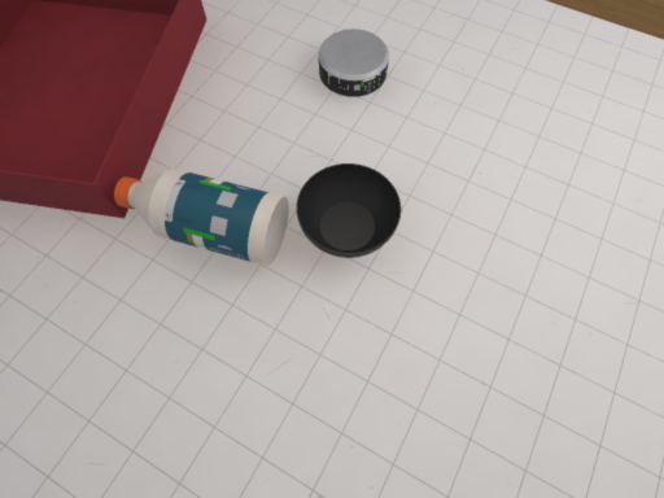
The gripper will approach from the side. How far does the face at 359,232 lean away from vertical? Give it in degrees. approximately 90°
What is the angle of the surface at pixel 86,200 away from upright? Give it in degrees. approximately 0°
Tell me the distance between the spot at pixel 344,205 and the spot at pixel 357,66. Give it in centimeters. approximately 17.4 cm
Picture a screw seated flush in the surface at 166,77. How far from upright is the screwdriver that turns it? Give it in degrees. approximately 90°
